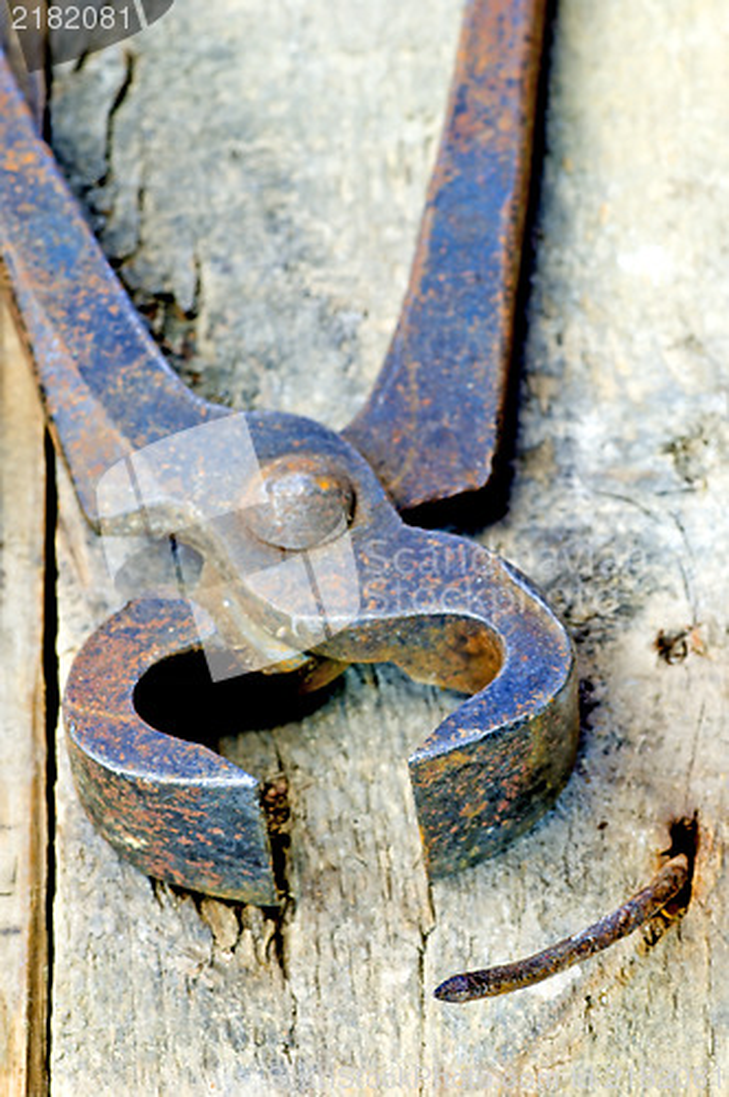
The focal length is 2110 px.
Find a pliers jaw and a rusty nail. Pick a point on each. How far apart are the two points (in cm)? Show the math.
Pliers jaw: pixel (350, 624), depth ≈ 25.9 cm
Rusty nail: pixel (572, 944), depth ≈ 24.7 cm
Difference in the image plane ≈ 4.5 cm
Depth difference = 25.9 - 24.7 = 1.2 cm
Straight-line distance = √(difference in the image plane² + depth difference²) = √(4.5² + 1.2²) = 4.7 cm
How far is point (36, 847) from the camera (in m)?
0.269
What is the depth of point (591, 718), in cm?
27.2
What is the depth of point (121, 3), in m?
0.340
